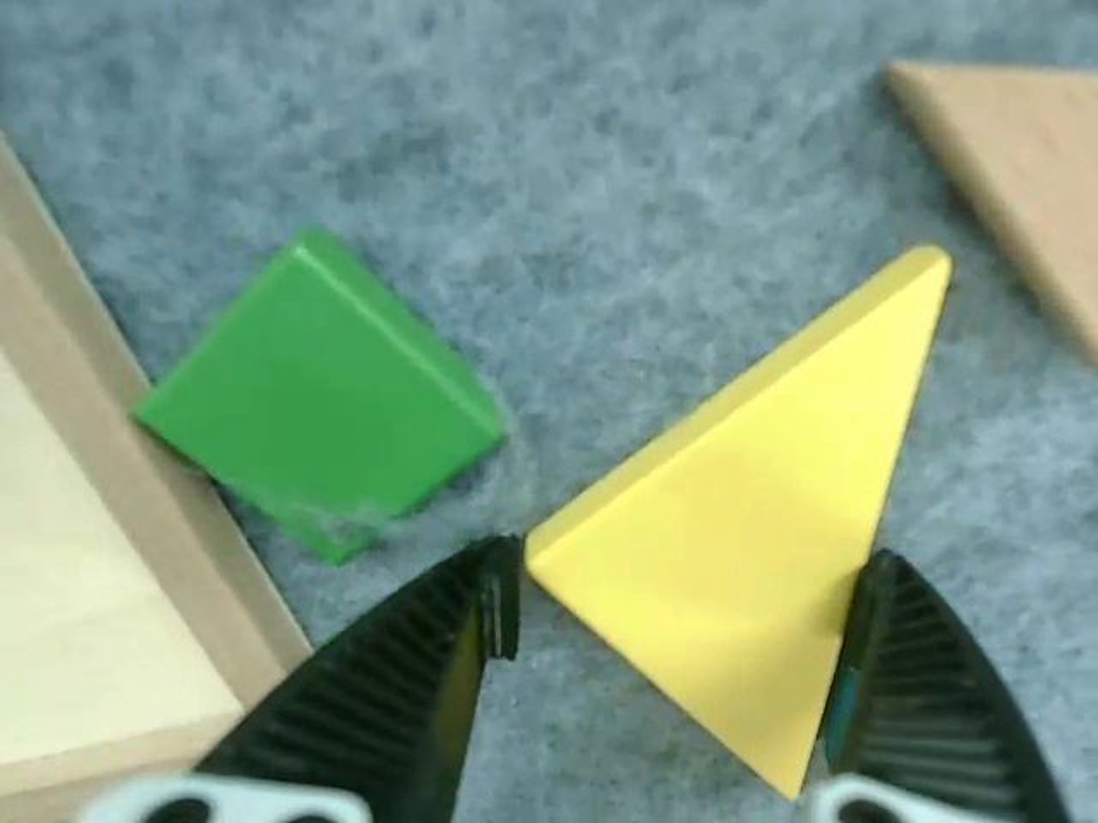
Q1. will need to grip the green square, how wide is it
(1) 3.4 cm
(2) 6.6 cm
A1. 1

Q2. Next, the distance between the yellow triangle @ x=755, y=566 and the green square @ x=318, y=396.
(1) 2.1 cm
(2) 6.4 cm
(3) 3.0 cm
(4) 4.4 cm
A2. 2

Q3. Can you tell how far the yellow triangle is from the camera?
(1) 16.6 cm
(2) 10.9 cm
(3) 7.2 cm
A3. 2

